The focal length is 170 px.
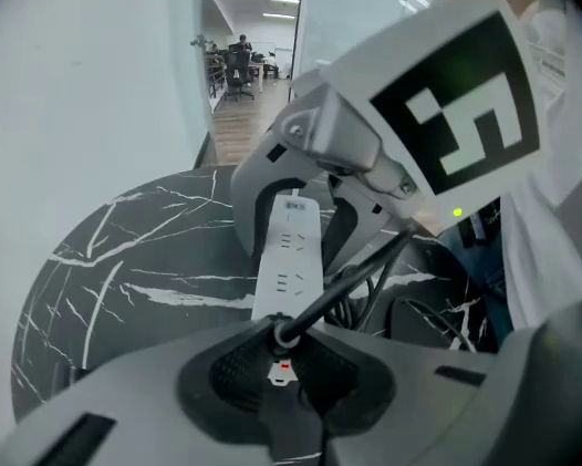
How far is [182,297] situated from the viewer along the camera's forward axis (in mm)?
133

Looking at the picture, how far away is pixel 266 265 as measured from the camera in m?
0.139

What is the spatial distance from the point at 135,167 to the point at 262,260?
31.60 inches

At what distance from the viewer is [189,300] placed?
5.21 inches

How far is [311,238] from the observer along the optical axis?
0.517ft

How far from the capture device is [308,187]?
9.80 inches

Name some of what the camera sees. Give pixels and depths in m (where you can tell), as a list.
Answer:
- black plug (278, 332)
- white power strip (292, 254): 0.144 m
- cable (365, 272)

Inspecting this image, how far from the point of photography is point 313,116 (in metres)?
0.077

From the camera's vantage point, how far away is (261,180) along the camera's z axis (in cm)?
11.2

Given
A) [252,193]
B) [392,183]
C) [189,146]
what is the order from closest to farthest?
1. [392,183]
2. [252,193]
3. [189,146]

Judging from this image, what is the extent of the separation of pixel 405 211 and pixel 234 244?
163mm

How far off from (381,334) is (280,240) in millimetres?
136

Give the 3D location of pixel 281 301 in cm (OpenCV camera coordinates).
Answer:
(-0.7, 5.2, 11.9)

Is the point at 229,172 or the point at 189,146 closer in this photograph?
the point at 229,172

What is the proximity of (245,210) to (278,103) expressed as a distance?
361.7 centimetres

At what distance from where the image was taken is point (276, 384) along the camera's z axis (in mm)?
97

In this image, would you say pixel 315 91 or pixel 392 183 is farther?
pixel 392 183

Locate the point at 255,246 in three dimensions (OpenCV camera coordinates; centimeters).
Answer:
(-3.1, 1.1, 14.1)
